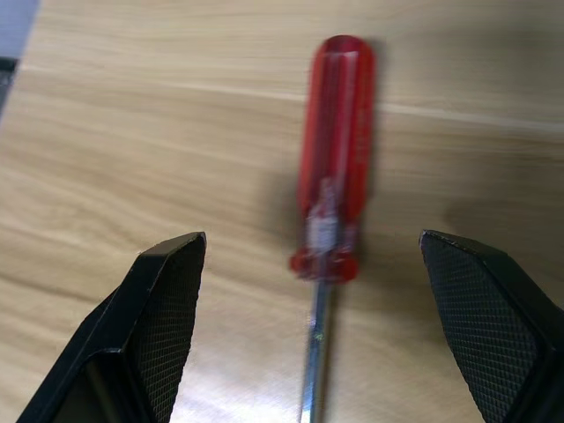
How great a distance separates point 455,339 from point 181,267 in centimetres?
6.8

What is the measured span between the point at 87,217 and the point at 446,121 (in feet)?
0.548

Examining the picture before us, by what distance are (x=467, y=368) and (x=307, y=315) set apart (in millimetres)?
61

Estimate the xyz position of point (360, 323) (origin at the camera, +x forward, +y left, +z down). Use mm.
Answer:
(124, -29, 39)

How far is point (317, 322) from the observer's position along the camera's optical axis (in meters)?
0.126

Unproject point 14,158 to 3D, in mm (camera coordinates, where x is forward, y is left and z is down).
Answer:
(193, 149, -31)

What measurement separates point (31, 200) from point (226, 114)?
0.117 m

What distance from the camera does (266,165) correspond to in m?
0.148

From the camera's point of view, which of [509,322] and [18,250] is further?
[18,250]

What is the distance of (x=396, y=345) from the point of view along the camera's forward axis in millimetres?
119

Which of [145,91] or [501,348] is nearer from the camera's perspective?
[501,348]

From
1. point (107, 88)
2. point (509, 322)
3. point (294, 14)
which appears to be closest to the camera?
point (509, 322)

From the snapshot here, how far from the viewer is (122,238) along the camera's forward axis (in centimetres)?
16.2

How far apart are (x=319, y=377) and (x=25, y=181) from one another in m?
0.182

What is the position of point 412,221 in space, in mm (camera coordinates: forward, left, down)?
(126, -48, 3)

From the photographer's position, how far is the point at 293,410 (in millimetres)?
125

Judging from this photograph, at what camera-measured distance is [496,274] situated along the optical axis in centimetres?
6.9

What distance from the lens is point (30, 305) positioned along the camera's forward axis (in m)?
0.170

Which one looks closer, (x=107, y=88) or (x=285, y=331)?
(x=285, y=331)

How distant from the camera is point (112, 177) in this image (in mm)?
171

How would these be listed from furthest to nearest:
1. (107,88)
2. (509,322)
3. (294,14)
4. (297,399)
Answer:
(107,88) → (294,14) → (297,399) → (509,322)

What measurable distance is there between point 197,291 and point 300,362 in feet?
0.182

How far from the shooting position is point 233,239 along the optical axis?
0.478ft
